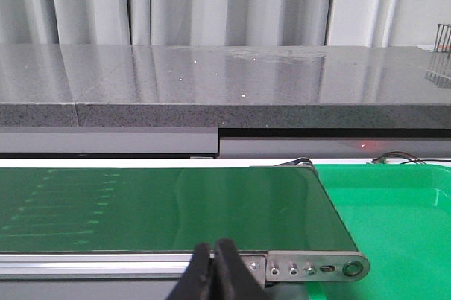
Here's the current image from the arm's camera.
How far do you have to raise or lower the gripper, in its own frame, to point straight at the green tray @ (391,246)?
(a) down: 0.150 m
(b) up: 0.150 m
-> (a)
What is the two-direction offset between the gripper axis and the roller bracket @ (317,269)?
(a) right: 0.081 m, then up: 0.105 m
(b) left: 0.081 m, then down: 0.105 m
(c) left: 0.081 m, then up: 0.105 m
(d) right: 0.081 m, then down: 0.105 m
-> (d)
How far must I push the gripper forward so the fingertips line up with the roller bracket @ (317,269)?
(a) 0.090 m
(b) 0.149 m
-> (b)
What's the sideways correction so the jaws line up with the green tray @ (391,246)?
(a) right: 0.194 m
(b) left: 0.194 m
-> (a)
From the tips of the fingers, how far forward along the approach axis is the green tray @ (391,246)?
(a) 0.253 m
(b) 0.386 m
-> (a)
